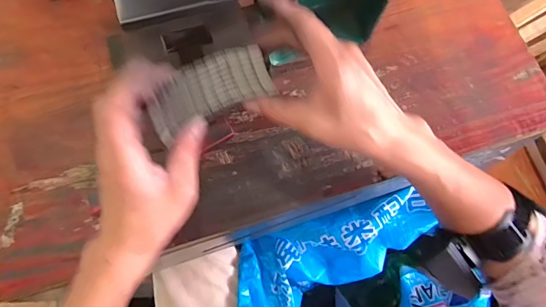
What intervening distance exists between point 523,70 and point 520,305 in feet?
0.87

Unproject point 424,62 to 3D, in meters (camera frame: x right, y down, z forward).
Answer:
(0.175, -0.105, 0.441)

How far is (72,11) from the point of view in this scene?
1.557 ft

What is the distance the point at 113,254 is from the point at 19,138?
8.48 inches

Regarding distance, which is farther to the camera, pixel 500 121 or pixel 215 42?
pixel 500 121

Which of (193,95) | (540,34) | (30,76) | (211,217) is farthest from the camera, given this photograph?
(540,34)

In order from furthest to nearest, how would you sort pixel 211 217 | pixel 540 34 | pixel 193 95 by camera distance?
pixel 540 34
pixel 211 217
pixel 193 95

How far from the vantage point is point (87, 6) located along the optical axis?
477 millimetres

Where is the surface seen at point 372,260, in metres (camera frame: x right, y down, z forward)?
(0.130, 0.140, 0.512)

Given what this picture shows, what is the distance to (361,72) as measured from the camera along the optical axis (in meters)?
0.26

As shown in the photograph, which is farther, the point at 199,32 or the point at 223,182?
the point at 223,182

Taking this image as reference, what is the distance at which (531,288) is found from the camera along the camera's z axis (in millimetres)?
307

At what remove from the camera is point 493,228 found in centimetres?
29.8

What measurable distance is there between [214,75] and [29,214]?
245 millimetres

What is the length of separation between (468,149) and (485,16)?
0.568 ft

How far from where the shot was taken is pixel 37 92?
1.435ft

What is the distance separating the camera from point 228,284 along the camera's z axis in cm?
50.2

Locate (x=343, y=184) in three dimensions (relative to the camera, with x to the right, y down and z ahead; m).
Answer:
(0.072, 0.032, 0.398)

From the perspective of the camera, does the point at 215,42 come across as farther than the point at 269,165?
No

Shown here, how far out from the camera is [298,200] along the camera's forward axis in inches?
15.68

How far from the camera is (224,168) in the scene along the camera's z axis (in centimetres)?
40.7

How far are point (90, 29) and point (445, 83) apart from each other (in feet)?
1.35

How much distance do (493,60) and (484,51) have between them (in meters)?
0.01
